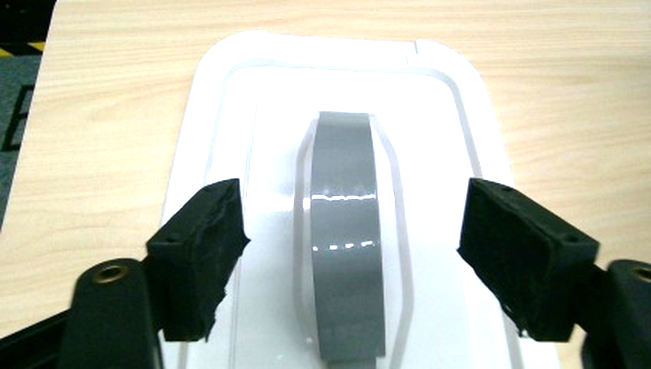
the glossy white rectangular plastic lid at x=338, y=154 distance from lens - 5 inches.
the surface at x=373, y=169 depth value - 5 inches.
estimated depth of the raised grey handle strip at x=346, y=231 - 5 inches.
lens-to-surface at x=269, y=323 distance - 6 inches.
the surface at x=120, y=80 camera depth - 7 inches.
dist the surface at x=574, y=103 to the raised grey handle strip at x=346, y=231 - 7 inches.
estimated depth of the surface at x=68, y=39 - 8 inches.
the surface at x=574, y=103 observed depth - 8 inches.
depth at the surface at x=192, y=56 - 8 inches.
